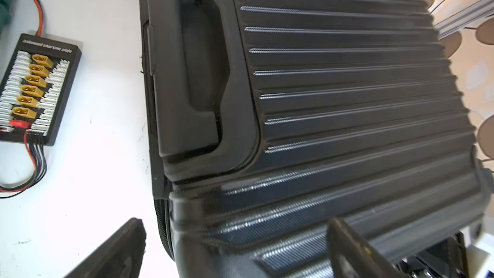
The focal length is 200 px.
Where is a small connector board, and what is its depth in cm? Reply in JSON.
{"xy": [32, 95], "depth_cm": 26.7}
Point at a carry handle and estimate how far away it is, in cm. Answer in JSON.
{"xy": [186, 125], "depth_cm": 14.3}
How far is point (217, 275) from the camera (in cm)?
11.9
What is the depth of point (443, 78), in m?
0.240
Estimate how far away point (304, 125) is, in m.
0.160
